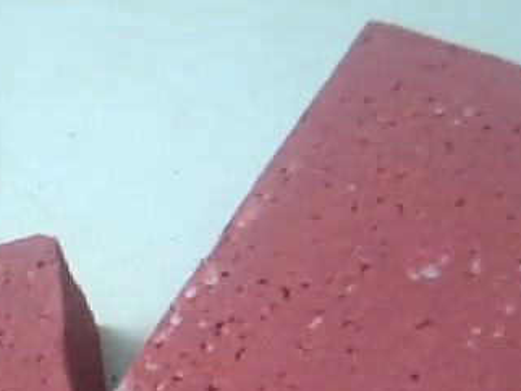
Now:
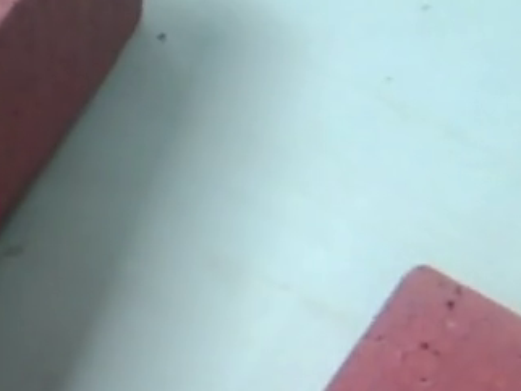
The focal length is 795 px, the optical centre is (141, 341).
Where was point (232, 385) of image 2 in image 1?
out of view
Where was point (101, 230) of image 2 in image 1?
out of view
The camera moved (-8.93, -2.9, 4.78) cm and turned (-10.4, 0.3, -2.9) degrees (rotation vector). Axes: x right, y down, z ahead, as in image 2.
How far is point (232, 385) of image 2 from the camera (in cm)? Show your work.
Match in image 1: out of view, so can't triangulate
Depth ≈ 17.6 cm
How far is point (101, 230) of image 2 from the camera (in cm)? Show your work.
Match in image 1: out of view, so can't triangulate
Depth ≈ 19.1 cm
